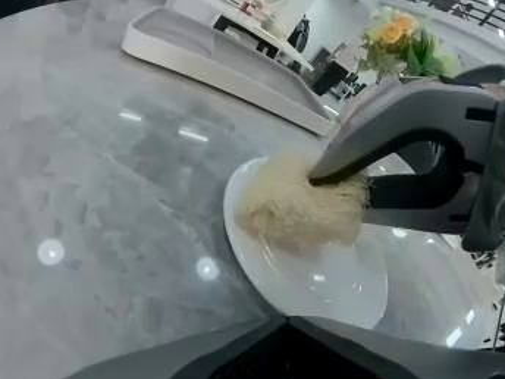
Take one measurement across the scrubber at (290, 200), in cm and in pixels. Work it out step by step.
Actual size: about 7.4 cm
Endpoints: (247, 183), (360, 227)
Size in the image = sqrt((360 - 247)^2 + (227 - 183)^2) = 121 px
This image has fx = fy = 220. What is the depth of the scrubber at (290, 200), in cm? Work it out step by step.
Depth = focal length * actual size / size in the image = 220 * 7.4 / 121 = 13.5 cm
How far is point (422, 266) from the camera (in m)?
0.277
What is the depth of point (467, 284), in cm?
38.1
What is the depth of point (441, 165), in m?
0.126
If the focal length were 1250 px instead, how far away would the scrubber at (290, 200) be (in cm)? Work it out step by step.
Depth = focal length * actual size / size in the image = 1250 * 7.4 / 121 = 76.4 cm
